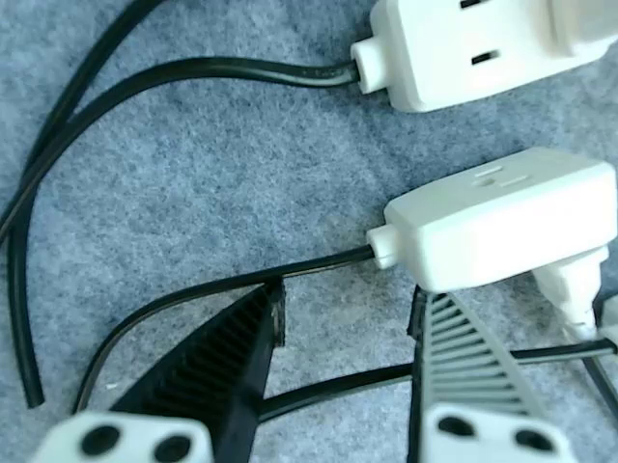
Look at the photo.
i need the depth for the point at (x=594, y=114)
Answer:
12.3cm or so.
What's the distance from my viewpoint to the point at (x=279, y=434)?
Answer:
14.2cm from the camera.
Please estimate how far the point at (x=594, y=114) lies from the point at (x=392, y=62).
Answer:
Looks like 6.6cm.
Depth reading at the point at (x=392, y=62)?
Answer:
Depth: 10.0cm.
